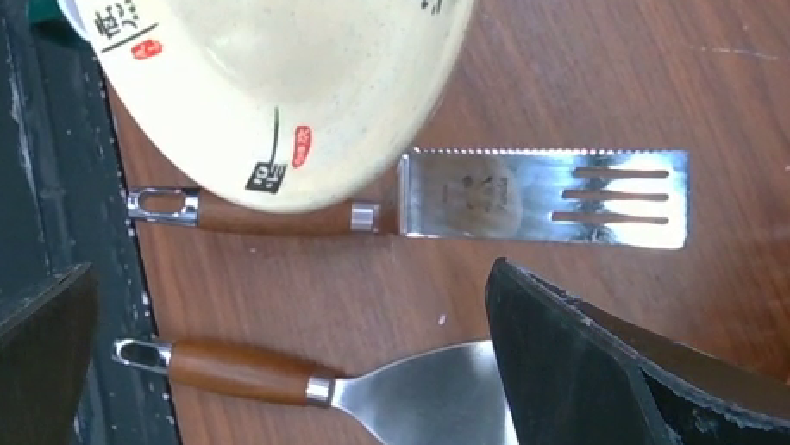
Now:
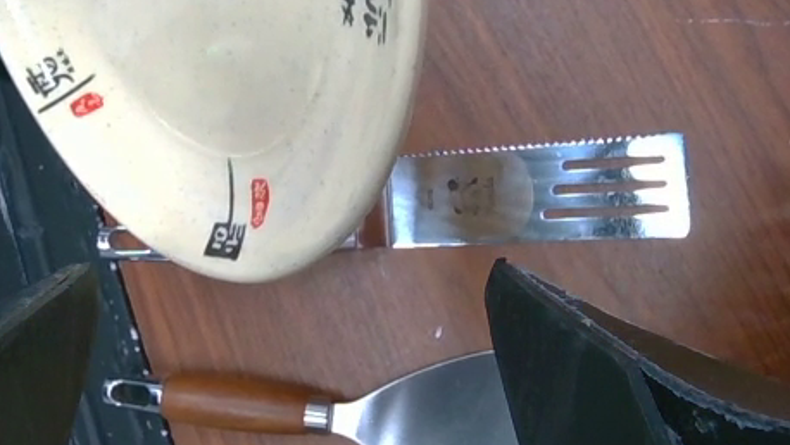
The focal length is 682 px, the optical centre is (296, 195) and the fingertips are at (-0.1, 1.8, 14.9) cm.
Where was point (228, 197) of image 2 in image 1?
[272, 140]
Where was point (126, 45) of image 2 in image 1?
[193, 0]
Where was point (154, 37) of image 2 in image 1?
out of view
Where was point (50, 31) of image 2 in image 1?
out of view
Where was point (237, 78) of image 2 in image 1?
[295, 37]
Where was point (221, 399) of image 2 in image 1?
[226, 366]
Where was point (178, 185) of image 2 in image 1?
[225, 127]
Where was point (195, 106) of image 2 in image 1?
[251, 59]
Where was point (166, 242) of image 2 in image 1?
[210, 177]
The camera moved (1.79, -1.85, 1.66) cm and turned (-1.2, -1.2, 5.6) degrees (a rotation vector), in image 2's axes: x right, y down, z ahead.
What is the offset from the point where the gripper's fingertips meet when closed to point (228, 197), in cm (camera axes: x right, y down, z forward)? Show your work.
Same point in image 1: (272, 140)
Lens distortion: small
Without the rotation = (272, 140) rotated by (1.2, 1.2, -5.6) degrees = (280, 128)
Disparity in y = 128 - 197 = -69 px
Pixels from centre = 128 - 195 = -67 px
Depth = (focal length * move down - pixels from centre * move ahead) / disparity = (682 * (-1.85) - (-67) * 1.66) / (-69) = (-1261.7 - (-111.22)) / (-69) = -1150.48 / (-69) = 16.7 cm
Right of the camera = (x - centre x) * depth / focal length = (228 - 296) * 16.7 / 682 = -1.7 cm
Down from the camera = (y - centre y) * depth / focal length = (197 - 195) * 16.7 / 682 = 0.0 cm
Offset = (right, down, depth) - fingertips = (-1.7, 0.0, 16.7) - (-0.1, 1.8, 14.9) = (-1.6, -1.8, 1.8) cm
If I closed now, would that point be between the fingertips? no
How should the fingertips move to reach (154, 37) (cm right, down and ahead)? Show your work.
Same point in image 1: out of view, so can't triangulate
Estimated depth ~ 16.8 cm
Right of the camera = (x - centre x) * depth / focal length = (154 - 296) * 16.8 / 682 = -3.5 cm
Down from the camera = (y - centre y) * depth / focal length = (37 - 195) * 16.8 / 682 = -3.9 cm
Offset = (right, down, depth) - fingertips = (-3.5, -3.9, 16.8) - (-0.1, 1.8, 14.9) = (-3.4, -5.7, 1.9) cm
If I closed now, would that point be between the fingertips? no
